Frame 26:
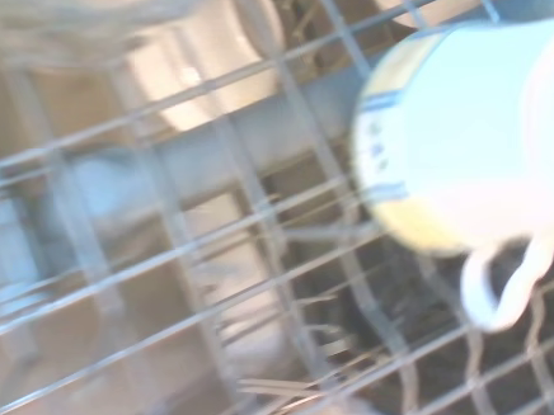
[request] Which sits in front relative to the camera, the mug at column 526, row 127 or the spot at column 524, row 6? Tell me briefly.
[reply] Looks like the mug at column 526, row 127.
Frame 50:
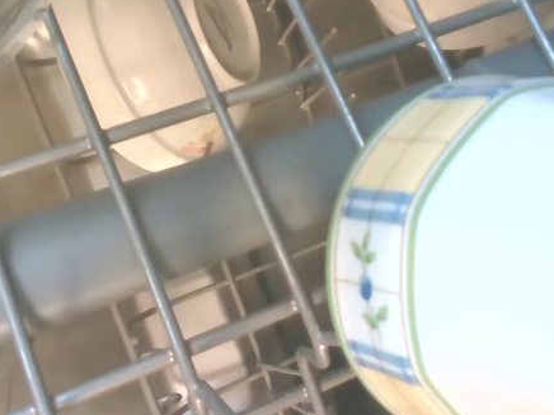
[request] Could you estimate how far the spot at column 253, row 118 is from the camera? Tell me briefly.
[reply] 55.7 centimeters or so.
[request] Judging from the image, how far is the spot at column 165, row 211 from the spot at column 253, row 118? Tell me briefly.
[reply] Around 35.8 centimeters, point to point.
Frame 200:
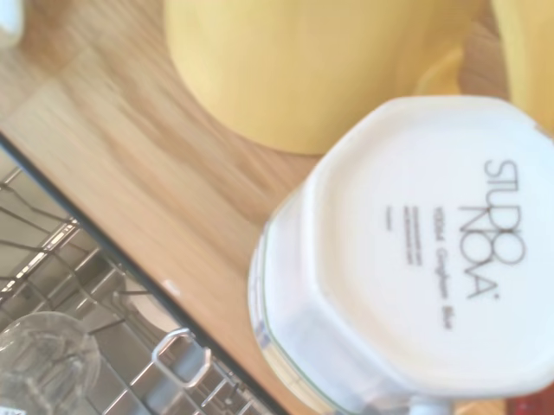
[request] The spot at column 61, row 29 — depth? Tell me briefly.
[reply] Roughly 18.9 centimeters.
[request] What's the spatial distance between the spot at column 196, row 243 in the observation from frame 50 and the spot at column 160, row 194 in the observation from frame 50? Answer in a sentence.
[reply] They're about 1.6 centimeters apart.
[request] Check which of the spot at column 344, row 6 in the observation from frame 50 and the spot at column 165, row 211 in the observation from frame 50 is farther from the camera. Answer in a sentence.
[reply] I think the spot at column 344, row 6 in the observation from frame 50.
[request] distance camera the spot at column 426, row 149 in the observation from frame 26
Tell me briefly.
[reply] Maybe 24.7 centimeters.
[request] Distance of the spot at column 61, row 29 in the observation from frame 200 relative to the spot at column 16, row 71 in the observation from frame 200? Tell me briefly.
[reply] About 2.2 centimeters apart.
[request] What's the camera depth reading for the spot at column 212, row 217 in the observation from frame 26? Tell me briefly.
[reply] Roughly 72.1 centimeters.
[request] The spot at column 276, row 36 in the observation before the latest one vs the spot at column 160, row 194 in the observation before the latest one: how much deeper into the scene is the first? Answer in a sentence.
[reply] The spot at column 276, row 36 in the observation before the latest one is 38.2 centimeters farther back.
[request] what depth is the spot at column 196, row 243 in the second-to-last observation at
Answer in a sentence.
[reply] It's roughly 20.7 centimeters from the lens.
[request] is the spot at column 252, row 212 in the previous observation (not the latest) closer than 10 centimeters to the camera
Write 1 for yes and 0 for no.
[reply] 0
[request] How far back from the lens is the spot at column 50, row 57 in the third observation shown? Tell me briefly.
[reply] About 18.8 centimeters.
